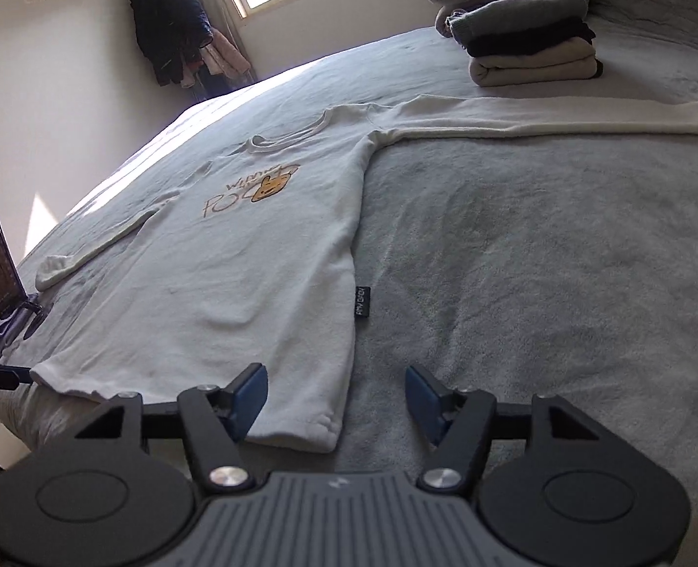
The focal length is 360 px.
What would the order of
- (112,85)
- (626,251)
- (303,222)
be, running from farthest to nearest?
(112,85)
(303,222)
(626,251)

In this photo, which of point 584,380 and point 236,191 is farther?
point 236,191

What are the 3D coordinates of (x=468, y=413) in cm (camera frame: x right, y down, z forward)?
(3.0, 3.2, 8.2)

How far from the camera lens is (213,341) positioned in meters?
0.185

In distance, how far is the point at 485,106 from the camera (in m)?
0.343

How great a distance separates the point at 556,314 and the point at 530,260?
0.038m

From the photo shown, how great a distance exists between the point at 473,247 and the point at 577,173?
4.26 inches

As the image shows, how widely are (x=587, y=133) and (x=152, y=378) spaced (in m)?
0.372

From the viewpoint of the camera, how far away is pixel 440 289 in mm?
178

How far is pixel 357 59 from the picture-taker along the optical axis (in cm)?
87.9

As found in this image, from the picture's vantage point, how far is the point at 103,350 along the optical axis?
0.220 meters

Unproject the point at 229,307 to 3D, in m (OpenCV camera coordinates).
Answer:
(-0.069, 0.014, 0.202)

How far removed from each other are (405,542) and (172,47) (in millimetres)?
2855

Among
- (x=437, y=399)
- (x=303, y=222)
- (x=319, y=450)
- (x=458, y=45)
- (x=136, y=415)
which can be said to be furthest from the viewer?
(x=458, y=45)

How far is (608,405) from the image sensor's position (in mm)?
104

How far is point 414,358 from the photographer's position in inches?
6.09

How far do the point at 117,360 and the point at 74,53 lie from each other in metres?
2.546

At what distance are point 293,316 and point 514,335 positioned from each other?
0.106 meters

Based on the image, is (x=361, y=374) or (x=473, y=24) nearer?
(x=361, y=374)

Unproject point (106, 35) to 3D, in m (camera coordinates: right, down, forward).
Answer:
(-1.681, -1.760, 1.676)

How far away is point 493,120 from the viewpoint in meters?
0.306

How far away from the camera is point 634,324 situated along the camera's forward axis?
12.1 centimetres
